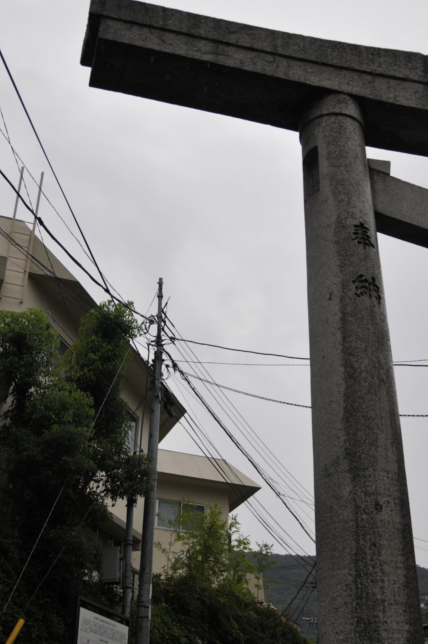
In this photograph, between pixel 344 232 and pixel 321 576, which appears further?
pixel 344 232

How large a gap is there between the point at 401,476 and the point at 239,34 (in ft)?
12.0

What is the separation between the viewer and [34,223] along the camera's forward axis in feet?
51.7

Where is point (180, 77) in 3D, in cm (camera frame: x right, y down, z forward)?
(-27, -197, 581)

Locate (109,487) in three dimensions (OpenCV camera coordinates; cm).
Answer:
(-191, 302, 1270)

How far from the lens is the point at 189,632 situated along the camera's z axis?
14.2m

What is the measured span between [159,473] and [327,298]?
60.5ft

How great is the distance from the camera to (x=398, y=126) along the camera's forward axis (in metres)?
5.80

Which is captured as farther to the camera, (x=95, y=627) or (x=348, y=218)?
(x=95, y=627)

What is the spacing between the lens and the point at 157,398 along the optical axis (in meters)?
13.3

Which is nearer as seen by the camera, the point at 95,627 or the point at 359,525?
the point at 359,525

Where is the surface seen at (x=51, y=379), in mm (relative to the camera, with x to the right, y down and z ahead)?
(-2970, 1062, 12919)

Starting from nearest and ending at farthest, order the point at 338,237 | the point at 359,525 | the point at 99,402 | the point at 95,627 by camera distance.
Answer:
the point at 359,525 → the point at 338,237 → the point at 95,627 → the point at 99,402

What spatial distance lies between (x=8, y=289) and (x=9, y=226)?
1626 millimetres

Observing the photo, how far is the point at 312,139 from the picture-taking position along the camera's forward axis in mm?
5484

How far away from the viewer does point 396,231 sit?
5.75m

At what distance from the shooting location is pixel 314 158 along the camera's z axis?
5.46 m

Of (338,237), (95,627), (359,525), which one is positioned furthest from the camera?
(95,627)

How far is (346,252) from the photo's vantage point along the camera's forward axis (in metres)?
4.87

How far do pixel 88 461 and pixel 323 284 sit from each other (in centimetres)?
763

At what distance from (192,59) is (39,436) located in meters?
7.94

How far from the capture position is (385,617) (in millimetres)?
3686

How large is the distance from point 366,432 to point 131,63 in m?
3.51
